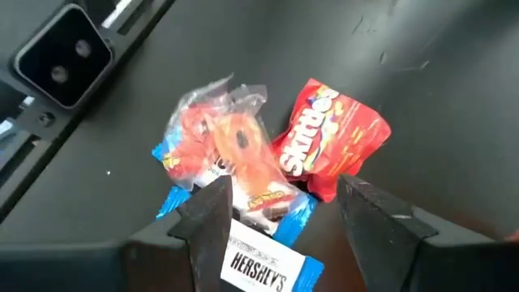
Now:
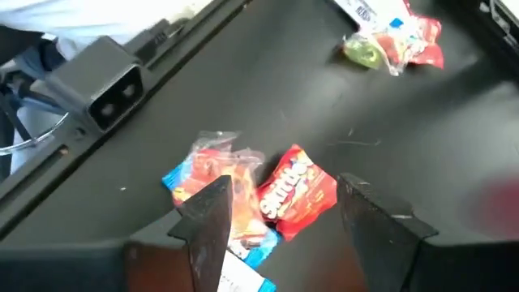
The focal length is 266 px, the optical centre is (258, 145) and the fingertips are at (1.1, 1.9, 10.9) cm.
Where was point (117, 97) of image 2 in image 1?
[68, 57]
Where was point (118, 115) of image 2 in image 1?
[86, 86]
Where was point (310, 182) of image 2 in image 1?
[341, 119]
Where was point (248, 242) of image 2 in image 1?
[272, 211]
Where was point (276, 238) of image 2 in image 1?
[311, 201]
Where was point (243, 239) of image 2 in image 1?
[264, 208]
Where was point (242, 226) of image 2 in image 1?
[258, 191]
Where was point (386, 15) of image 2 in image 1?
out of view
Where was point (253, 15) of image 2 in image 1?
out of view
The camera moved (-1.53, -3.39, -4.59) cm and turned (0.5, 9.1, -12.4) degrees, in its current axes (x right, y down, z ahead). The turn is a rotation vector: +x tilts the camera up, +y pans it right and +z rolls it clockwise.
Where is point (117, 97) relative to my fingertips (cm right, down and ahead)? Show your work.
Match in image 1: (68, 57)
Lens distortion: small
Corrected for the turn = (68, 57) rotated by (-0.5, -9.1, 12.4) degrees = (25, -1)
Shift in y = -1 - 97 = -98 px
Pixels from centre = -1 - 145 = -146 px
Depth = (focal length * move down - pixels from centre * move ahead) / shift = (266 * (-3.39) - (-146) * (-4.59)) / (-98) = (-901.74 - 670.14) / (-98) = -1571.88 / (-98) = 16.0 cm
Right of the camera = (x - centre x) * depth / focal length = (117 - 258) * 16.0 / 266 = -8.5 cm
Down from the camera = (y - centre y) * depth / focal length = (97 - 145) * 16.0 / 266 = -2.9 cm
From the fingertips = (right, down, depth) - fingertips = (-8.5, -2.9, 16.0) - (1.1, 1.9, 10.9) = (-9.6, -4.8, 5.1) cm
Between the fingers? no
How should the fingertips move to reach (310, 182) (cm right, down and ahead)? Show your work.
Match in image 1: (341, 119)
Lens distortion: small
Corrected for the turn = (341, 119) rotated by (-0.5, -9.1, 12.4) degrees = (300, 136)
Shift in y = 136 - 182 = -46 px
Pixels from centre = 136 - 145 = -9 px
Depth = (focal length * move down - pixels from centre * move ahead) / shift = (266 * (-3.39) - (-9) * (-4.59)) / (-46) = (-901.74 - 41.31) / (-46) = -943.05 / (-46) = 20.5 cm
Right of the camera = (x - centre x) * depth / focal length = (310 - 258) * 20.5 / 266 = 4.0 cm
Down from the camera = (y - centre y) * depth / focal length = (182 - 145) * 20.5 / 266 = 2.9 cm
From the fingertips = (right, down, depth) - fingertips = (4.0, 2.9, 20.5) - (1.1, 1.9, 10.9) = (2.9, 1.0, 9.6) cm
Between the fingers? no
